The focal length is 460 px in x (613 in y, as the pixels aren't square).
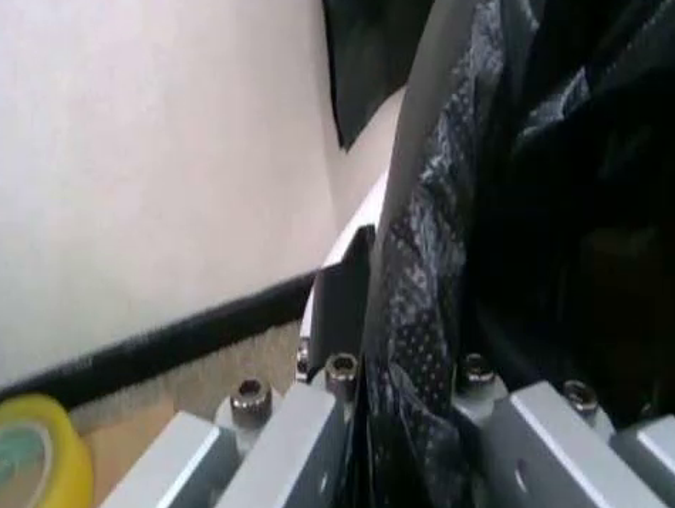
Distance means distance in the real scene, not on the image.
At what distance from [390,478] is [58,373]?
53.3 centimetres

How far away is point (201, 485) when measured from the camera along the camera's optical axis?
0.076 metres

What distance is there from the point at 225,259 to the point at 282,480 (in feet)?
1.503

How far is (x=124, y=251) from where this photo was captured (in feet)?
1.518

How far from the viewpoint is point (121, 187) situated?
1.411 feet

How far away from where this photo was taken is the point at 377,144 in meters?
0.506

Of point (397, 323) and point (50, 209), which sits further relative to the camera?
point (50, 209)

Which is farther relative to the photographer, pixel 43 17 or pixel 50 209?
pixel 50 209

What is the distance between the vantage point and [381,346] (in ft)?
0.295

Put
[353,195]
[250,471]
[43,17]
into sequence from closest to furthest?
[250,471] < [43,17] < [353,195]

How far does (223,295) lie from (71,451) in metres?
0.192

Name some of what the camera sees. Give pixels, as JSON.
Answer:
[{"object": "film", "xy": [600, 197]}]

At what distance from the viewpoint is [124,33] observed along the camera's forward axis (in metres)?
0.368

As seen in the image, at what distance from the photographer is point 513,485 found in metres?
0.083

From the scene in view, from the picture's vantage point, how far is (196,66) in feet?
1.309

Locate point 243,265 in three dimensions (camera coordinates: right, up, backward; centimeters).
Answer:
(-10.6, -1.0, -52.5)

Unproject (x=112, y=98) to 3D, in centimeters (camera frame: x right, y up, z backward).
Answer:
(-19.0, 9.9, -39.0)

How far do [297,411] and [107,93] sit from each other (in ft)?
1.238
